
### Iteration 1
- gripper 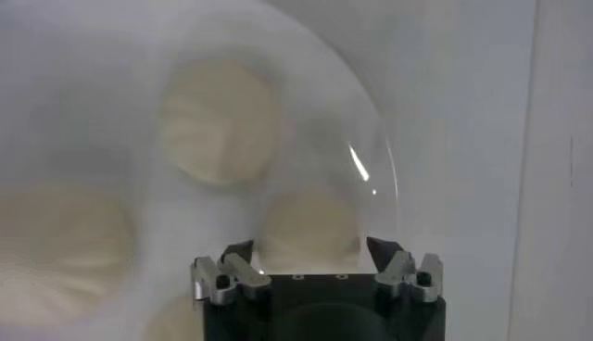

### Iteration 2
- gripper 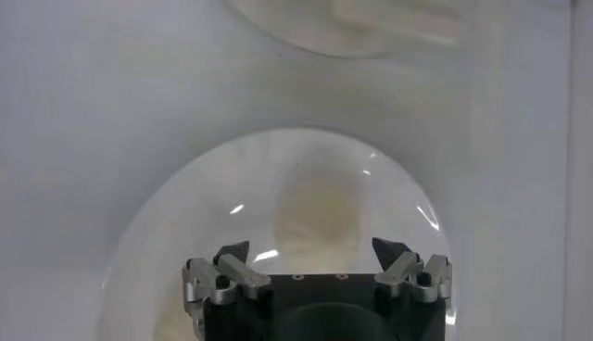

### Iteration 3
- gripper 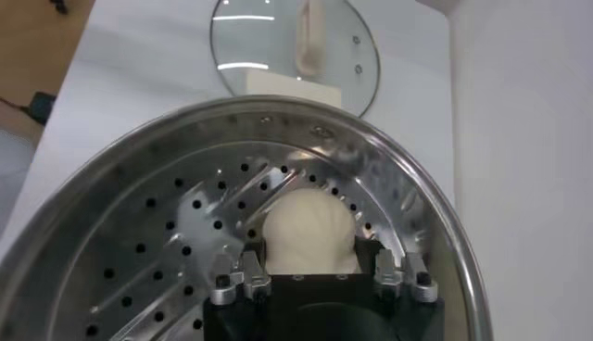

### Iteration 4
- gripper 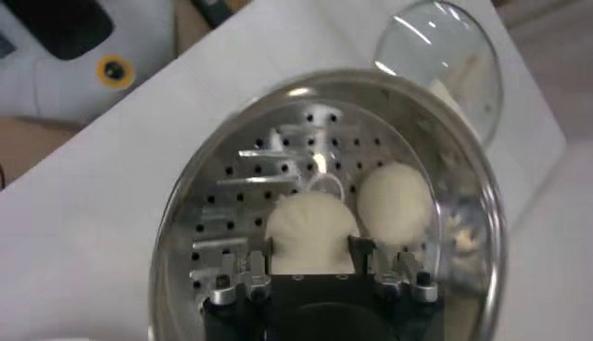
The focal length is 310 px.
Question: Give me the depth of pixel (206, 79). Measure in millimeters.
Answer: 394 millimetres

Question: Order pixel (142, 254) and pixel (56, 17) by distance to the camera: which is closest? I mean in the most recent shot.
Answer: Pixel (142, 254)

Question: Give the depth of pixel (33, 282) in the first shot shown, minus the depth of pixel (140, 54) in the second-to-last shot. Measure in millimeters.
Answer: -235 millimetres

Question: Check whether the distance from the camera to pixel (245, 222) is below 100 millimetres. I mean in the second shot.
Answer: No

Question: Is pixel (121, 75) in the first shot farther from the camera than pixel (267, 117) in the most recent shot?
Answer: No

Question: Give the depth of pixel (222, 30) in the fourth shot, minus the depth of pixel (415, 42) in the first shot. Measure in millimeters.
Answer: 125 millimetres

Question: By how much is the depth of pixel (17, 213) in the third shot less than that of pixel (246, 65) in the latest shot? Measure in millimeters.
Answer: 92 millimetres

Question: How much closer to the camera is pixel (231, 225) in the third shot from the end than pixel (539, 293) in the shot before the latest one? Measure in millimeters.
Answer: 130 millimetres

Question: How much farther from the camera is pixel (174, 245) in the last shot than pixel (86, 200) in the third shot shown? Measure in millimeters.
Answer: 65 millimetres

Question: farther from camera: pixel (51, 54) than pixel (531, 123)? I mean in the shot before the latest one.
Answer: Yes

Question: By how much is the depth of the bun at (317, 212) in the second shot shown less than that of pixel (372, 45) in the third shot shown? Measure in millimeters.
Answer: 261 millimetres

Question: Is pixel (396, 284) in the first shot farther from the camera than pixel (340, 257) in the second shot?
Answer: No

